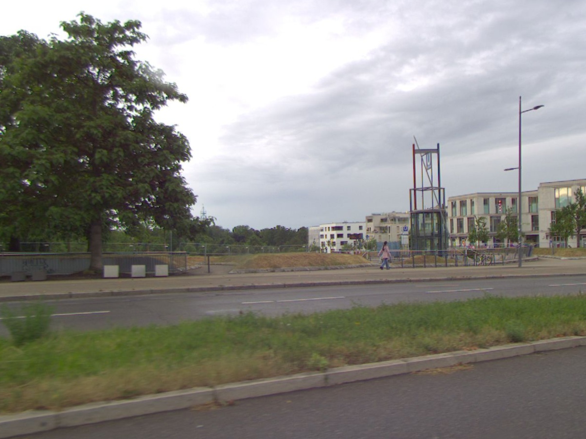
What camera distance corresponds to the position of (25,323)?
5.78 m

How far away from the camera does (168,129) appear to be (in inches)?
821

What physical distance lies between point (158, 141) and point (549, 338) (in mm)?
17069

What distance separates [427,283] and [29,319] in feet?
41.9

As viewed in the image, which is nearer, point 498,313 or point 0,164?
point 498,313

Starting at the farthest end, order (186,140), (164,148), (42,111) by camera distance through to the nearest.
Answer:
(186,140)
(164,148)
(42,111)

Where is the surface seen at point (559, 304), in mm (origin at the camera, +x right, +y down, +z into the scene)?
(5051, 1549, 8875)

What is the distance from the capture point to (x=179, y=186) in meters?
20.2

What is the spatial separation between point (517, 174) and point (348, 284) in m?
19.6

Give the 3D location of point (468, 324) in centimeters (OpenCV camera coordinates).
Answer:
(261, 150, 702)

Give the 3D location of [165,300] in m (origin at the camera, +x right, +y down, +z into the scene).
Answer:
(-2.91, 1.80, 11.11)

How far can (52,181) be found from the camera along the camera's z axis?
1775 centimetres

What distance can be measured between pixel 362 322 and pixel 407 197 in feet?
146

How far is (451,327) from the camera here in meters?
6.98

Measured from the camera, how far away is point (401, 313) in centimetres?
764

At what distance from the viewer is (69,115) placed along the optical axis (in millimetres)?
19196

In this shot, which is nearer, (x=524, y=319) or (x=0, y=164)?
(x=524, y=319)

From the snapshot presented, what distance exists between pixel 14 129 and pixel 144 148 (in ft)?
16.1

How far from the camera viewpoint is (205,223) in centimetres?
2342

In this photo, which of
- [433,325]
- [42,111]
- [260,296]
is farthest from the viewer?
[42,111]

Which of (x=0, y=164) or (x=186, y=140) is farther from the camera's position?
(x=186, y=140)

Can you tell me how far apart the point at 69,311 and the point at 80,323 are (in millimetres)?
1640

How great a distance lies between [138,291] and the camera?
1347 centimetres
